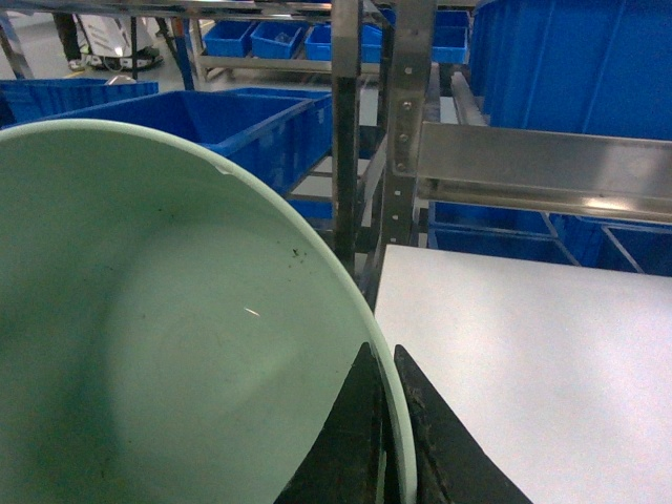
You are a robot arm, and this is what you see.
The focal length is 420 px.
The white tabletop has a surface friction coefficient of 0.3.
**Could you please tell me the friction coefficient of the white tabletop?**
0.3

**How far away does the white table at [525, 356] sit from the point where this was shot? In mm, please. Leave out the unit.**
470

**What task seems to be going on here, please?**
Handling a dish-like object

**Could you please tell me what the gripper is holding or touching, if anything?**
The black gripper appears to be touching the rim of a large, smooth, pale green object.

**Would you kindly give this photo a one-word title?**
Grasp

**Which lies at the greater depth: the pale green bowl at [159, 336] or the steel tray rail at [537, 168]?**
steel tray rail

